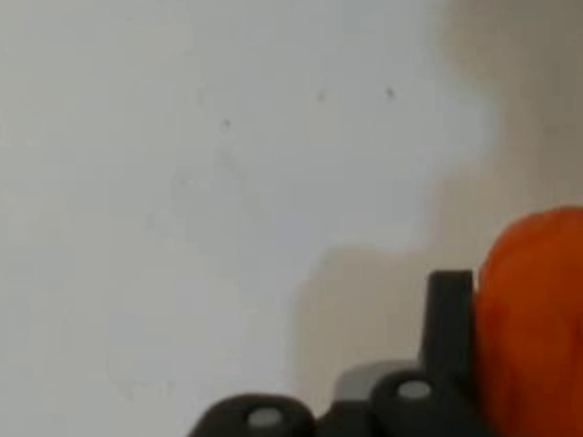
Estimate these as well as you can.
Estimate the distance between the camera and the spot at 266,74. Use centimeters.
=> That's 28.4 centimeters.
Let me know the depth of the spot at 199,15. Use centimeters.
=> Somewhere near 29.0 centimeters.
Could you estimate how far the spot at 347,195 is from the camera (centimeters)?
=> That's 27.8 centimeters.
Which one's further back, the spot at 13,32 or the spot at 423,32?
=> the spot at 13,32
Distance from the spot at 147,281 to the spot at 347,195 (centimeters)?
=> About 5.5 centimeters, straight-line.
